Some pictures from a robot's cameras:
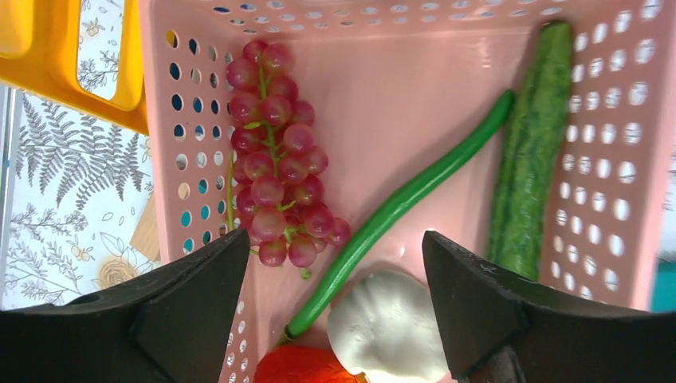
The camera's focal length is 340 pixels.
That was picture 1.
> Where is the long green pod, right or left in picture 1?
right
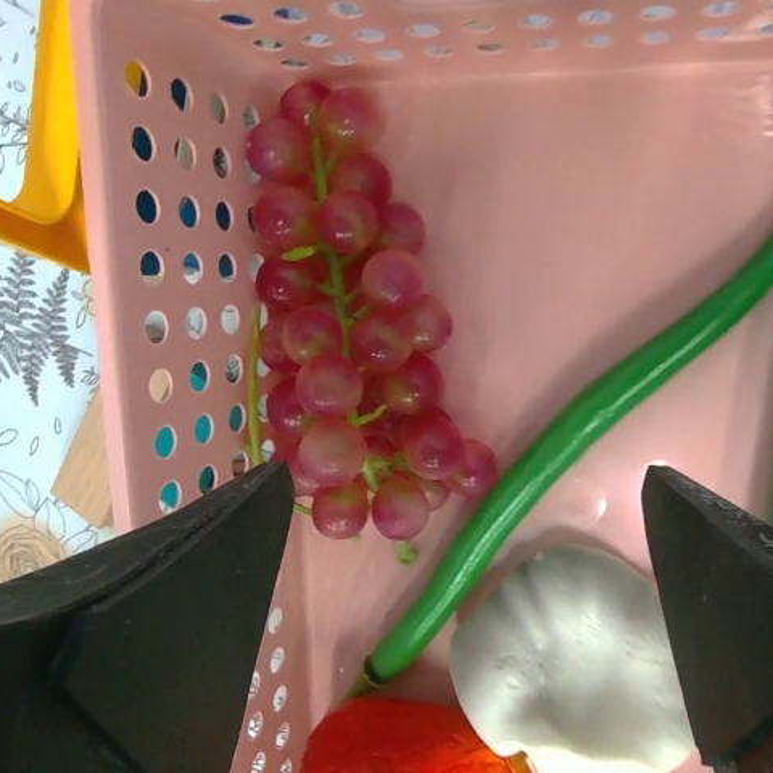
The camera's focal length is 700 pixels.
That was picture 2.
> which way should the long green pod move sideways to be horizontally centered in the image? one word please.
left
